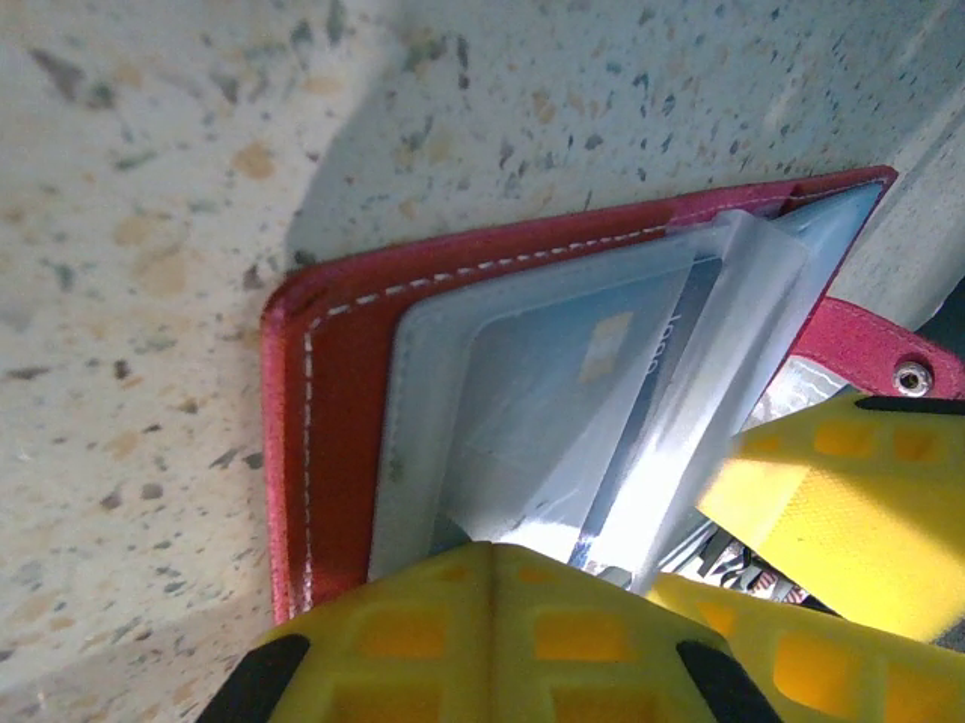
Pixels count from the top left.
TCP to the grey card at (596, 360) along tool axis (centimeters) = 1.3
lateral correction for the grey card at (596, 360) = right
EE-frame vertical error the grey card at (596, 360) (centimeters) = 3.2 up
